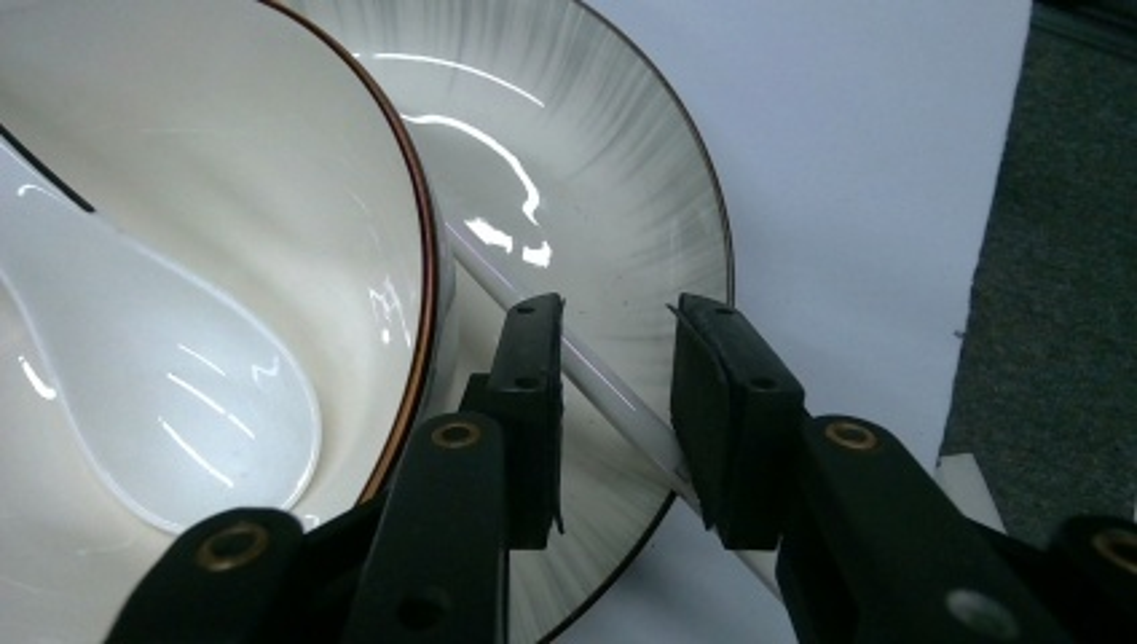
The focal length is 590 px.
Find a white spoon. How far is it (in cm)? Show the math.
Pixel: (186, 395)
Endpoints: (75, 425), (184, 269)
Apparent size = √((184 - 75)² + (425 - 269)²) = 190 px
Physical size ≈ 3.7 cm
Depth = focal length × physical size / apparent size = 590 × 3.7 / 190 = 11.5 cm
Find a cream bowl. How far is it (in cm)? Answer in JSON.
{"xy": [194, 108], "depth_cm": 11.2}
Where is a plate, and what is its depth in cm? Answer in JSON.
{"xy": [569, 173], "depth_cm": 14.9}
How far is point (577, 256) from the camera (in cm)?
14.6
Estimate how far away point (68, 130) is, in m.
0.10
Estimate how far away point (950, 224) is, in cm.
15.6
